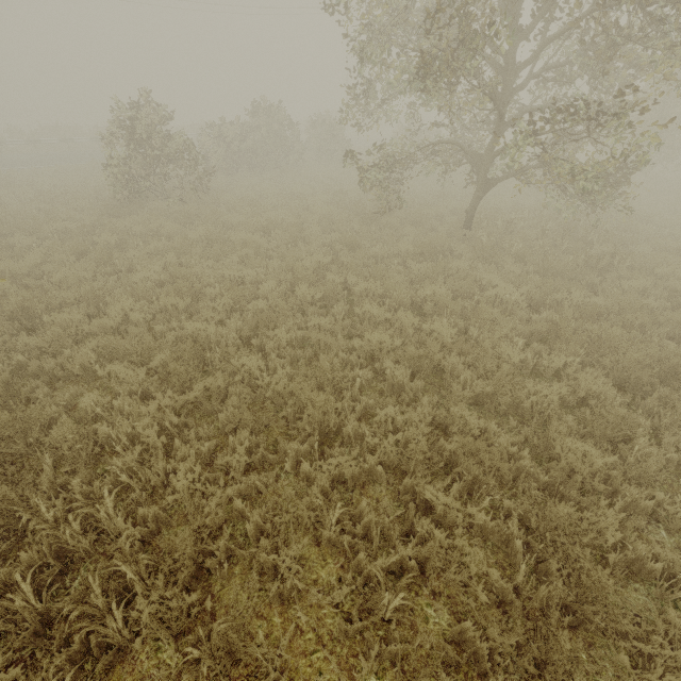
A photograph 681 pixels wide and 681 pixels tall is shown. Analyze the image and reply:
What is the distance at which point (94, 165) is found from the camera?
19250 millimetres

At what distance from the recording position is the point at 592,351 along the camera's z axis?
5.98m

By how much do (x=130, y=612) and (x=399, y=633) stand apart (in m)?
2.29

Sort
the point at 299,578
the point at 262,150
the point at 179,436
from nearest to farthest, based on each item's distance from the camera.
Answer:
the point at 299,578, the point at 179,436, the point at 262,150

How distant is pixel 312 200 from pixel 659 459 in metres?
12.6

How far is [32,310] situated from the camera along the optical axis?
6.55m

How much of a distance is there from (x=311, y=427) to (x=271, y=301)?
368 cm

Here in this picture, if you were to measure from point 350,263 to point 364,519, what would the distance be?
5.85m

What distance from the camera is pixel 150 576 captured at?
328 centimetres

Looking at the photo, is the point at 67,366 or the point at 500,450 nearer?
the point at 500,450

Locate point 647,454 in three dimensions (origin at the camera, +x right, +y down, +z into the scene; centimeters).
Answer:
(368, 137, 409)

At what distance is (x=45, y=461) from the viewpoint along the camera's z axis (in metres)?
4.18

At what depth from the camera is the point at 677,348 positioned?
586 centimetres

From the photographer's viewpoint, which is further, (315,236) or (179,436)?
(315,236)

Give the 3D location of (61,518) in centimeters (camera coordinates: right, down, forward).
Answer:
(-252, 161, 307)

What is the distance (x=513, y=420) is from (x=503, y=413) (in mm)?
216

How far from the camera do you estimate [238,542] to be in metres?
3.46

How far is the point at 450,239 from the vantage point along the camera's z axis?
10211 millimetres

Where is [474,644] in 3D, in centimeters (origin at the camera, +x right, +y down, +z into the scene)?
(107, 243, 272)

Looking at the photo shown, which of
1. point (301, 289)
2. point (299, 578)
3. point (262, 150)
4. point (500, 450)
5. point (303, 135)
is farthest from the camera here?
point (303, 135)

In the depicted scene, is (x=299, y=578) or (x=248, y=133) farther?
(x=248, y=133)

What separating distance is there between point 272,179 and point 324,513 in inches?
645

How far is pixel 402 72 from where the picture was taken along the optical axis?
7898 mm
